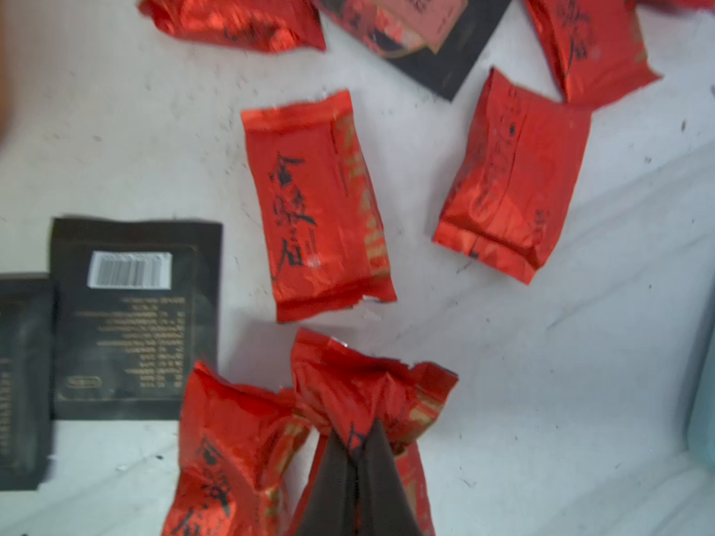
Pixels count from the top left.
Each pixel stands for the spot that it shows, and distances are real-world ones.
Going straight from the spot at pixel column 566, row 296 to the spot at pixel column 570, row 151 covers 70 millimetres.
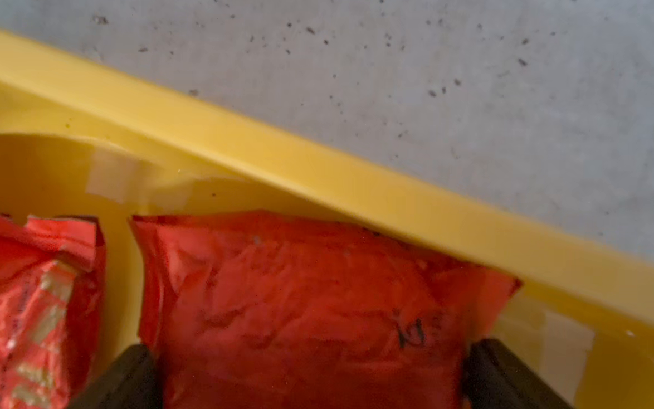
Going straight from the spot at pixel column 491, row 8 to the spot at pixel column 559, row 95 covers 29 millimetres.
